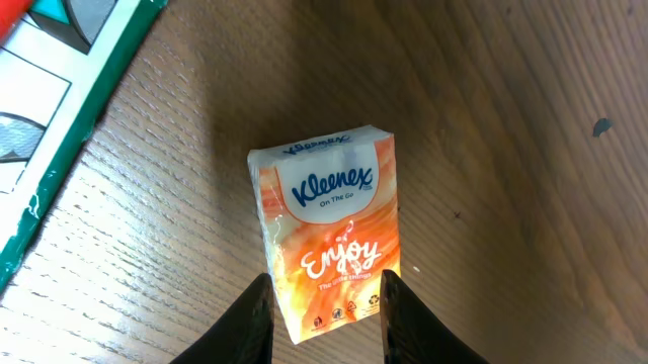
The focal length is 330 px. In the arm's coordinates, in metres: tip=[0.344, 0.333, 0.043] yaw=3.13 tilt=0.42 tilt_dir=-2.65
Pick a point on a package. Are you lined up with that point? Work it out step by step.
Package: pixel (322, 177)
Going straight down, the gripper lands at: (316, 294)
Gap right in the image ≈ 0.002 m
Gap up in the image ≈ 0.036 m
Image right, in the arm's axes = (cos(yaw), sin(yaw)) = (cos(3.13), sin(3.13)) = (-1.000, 0.012)
Image up, in the arm's axes = (-sin(yaw), cos(yaw)) = (-0.012, -1.000)
Move = gap right × image right + gap up × image up = 0.002 × (-1.000, 0.012) + 0.036 × (-0.012, -1.000) = (-0.002, -0.036) m
New position = tip + move = (0.344, 0.333) + (-0.002, -0.036) = (0.342, 0.297) m
Distance to move = √((-0.002)² + (-0.036)²) = 0.036 m
Lined up (within 0.02 m)? 0.036 ≥ 0.02, so no
